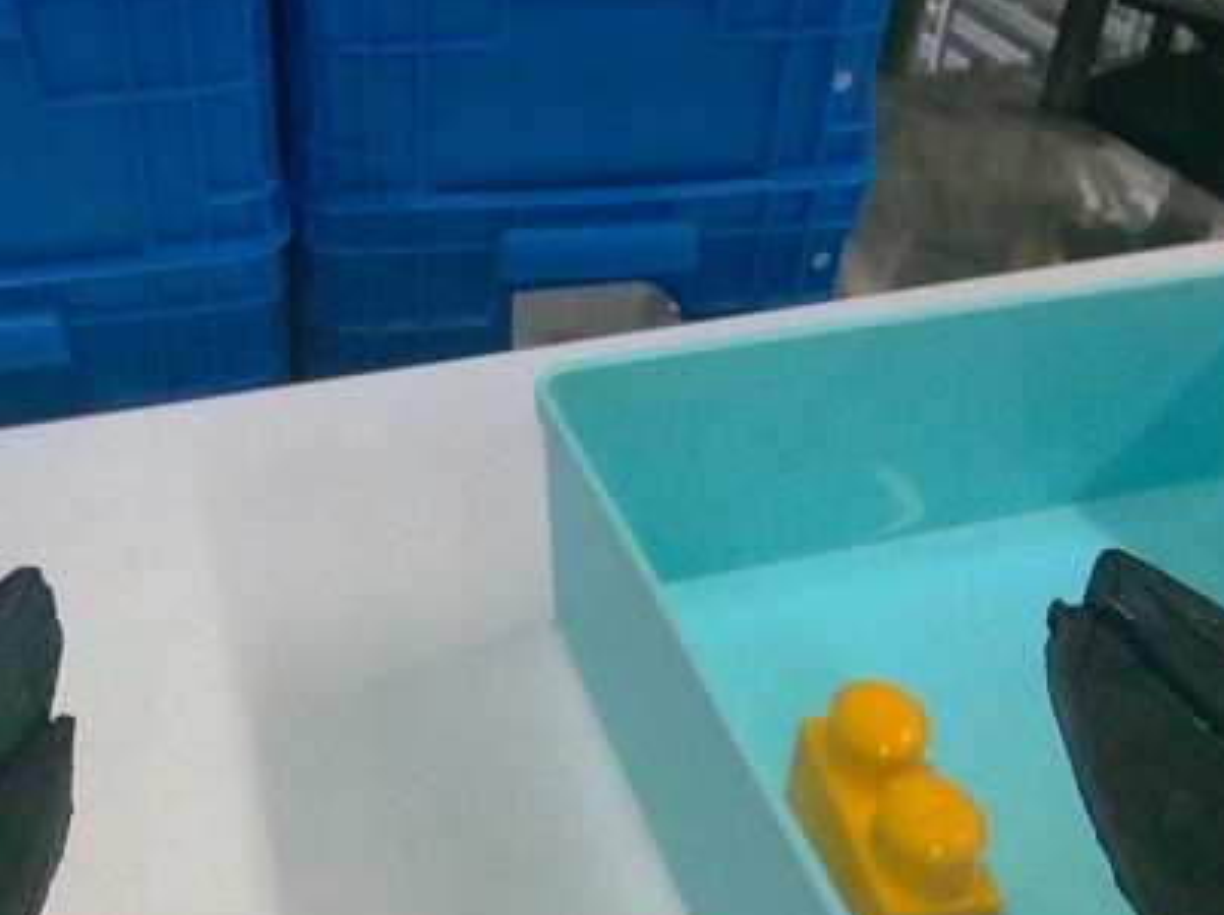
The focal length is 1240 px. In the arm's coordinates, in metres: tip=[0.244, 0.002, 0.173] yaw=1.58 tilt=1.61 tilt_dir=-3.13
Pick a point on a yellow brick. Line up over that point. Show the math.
Yellow brick: at (898, 828)
Where the gripper would land: below the picture
Error right in the picture ≈ 0.097 m
Error up in the picture ≈ 0.125 m
Picture right, in the arm's axes = (cos(yaw), sin(yaw)) = (cos(1.58), sin(1.58)) = (-0.009, 1.000)
Picture up, in the arm's axes = (-sin(yaw), cos(yaw)) = (-1.000, -0.009)
Move = error right · picture right + error up · picture up = 0.097 · (-0.009, 1.000) + 0.125 · (-1.000, -0.009) = (-0.126, 0.096) m
Target = tip + move = (0.244, 0.002) + (-0.126, 0.096) = (0.118, 0.098) m
Distance to move = √((-0.126)² + 0.096²) = 0.158 m
Lined up to begin with (within 0.02 m)? 0.158 ≥ 0.02, so no
